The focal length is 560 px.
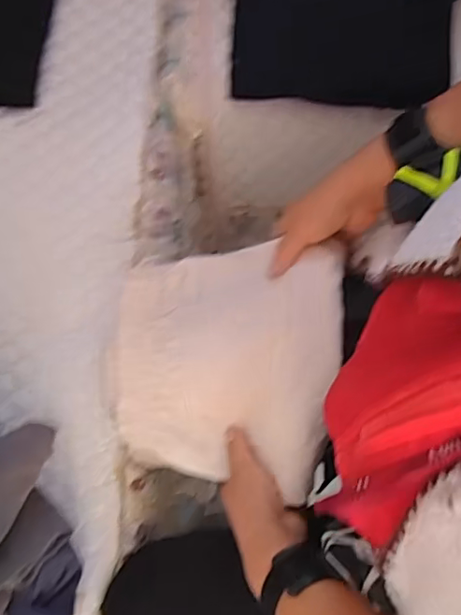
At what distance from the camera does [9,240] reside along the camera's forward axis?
64.3 centimetres

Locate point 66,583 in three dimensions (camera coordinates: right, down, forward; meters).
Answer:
(-0.147, 0.251, 0.478)

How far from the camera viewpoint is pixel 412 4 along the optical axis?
0.641 meters

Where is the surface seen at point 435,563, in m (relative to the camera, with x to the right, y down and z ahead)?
(0.089, 0.113, 0.231)

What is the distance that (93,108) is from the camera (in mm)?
685

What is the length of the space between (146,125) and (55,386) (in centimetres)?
31.6

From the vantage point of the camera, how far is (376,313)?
0.363 metres

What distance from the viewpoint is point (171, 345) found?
0.501 meters

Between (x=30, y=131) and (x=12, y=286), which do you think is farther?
(x=30, y=131)

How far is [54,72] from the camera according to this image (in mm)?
723

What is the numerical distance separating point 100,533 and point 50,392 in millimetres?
153

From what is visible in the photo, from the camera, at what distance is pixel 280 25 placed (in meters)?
0.651

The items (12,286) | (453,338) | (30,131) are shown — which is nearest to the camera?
(453,338)

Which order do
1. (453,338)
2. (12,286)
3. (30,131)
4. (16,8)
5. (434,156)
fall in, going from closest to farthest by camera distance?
(453,338) < (434,156) < (12,286) < (30,131) < (16,8)

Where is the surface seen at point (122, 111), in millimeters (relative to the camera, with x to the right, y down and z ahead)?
(-126, -221, 674)

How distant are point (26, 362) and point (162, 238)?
20.5cm

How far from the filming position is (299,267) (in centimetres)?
51.0

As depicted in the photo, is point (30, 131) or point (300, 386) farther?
point (30, 131)

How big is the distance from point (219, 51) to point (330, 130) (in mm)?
167

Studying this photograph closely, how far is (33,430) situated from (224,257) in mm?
237

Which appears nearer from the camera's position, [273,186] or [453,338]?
[453,338]

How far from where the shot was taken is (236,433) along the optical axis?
494mm

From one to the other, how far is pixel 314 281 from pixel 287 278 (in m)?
0.027
